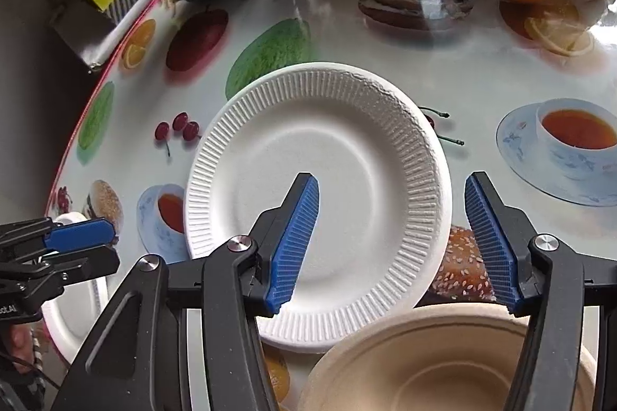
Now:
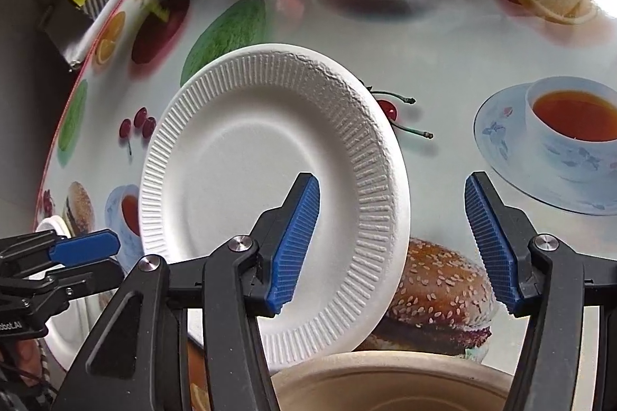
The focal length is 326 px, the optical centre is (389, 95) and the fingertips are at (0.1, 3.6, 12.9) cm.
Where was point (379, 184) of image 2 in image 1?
[427, 178]
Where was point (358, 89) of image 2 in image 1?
[407, 103]
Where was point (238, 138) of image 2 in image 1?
[293, 143]
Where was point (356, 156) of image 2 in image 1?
[406, 156]
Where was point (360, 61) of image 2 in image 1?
[399, 80]
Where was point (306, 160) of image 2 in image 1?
[359, 161]
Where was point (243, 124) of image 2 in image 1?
[298, 130]
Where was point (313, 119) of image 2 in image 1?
[366, 127]
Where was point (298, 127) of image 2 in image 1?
[352, 134]
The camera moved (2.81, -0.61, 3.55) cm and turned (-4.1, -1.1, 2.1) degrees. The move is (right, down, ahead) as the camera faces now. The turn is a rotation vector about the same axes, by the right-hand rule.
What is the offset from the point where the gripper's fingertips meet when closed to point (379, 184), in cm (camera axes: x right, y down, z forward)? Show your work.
Same point in image 1: (427, 178)
Lens distortion: small
Without the rotation = (427, 178) rotated by (4.1, 1.1, -2.1) degrees = (435, 152)
Shift in x = 435 - 379 = 56 px
Pixels from centre = 435 - 389 = 46 px
Depth = (focal length * move right - pixels from centre * move ahead) / shift = (326 * 2.81 - 46 * 3.55) / 56 = (916.06 - 163.3) / 56 = 752.76 / 56 = 13.4 cm
Right of the camera = (x - centre x) * depth / focal length = (379 - 389) * 13.4 / 326 = -0.4 cm
Down from the camera = (y - centre y) * depth / focal length = (184 - 95) * 13.4 / 326 = 3.7 cm
From the fingertips = (right, down, depth) - fingertips = (-0.4, 3.7, 13.4) - (0.1, 3.6, 12.9) = (-0.5, 0.1, 0.5) cm
Is that point where the fingertips would close? yes
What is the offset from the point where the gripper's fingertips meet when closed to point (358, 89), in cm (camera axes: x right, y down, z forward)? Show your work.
Same point in image 1: (407, 103)
Lens distortion: small
Without the rotation = (407, 103) rotated by (4.1, 1.1, -2.1) degrees = (413, 79)
Shift in x = 413 - 358 = 55 px
Pixels from centre = 413 - 389 = 24 px
Depth = (focal length * move right - pixels from centre * move ahead) / shift = (326 * 2.81 - 24 * 3.55) / 55 = (916.06 - 85.2) / 55 = 830.86 / 55 = 15.1 cm
Right of the camera = (x - centre x) * depth / focal length = (358 - 389) * 15.1 / 326 = -1.4 cm
Down from the camera = (y - centre y) * depth / focal length = (89 - 95) * 15.1 / 326 = -0.3 cm
From the fingertips = (right, down, depth) - fingertips = (-1.4, -0.3, 15.1) - (0.1, 3.6, 12.9) = (-1.5, -3.9, 2.2) cm
Is that point where the fingertips would close? no
